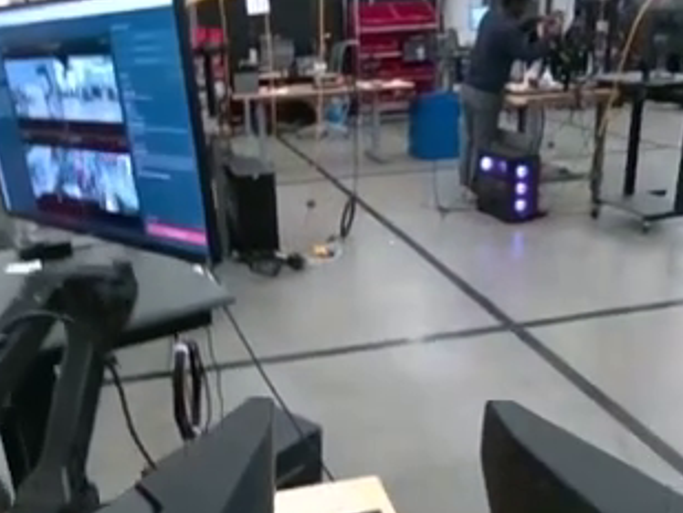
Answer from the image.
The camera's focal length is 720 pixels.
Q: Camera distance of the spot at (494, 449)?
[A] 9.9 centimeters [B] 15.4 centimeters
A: A
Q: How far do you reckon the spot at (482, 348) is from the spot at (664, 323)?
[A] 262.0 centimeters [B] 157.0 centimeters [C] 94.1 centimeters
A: C
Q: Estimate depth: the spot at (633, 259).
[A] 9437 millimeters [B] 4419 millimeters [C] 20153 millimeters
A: B
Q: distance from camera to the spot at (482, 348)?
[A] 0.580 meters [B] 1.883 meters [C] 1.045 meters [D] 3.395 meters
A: D
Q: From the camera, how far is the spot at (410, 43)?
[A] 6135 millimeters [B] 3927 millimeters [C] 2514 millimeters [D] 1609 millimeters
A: A
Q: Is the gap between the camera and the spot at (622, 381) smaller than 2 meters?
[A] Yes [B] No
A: B
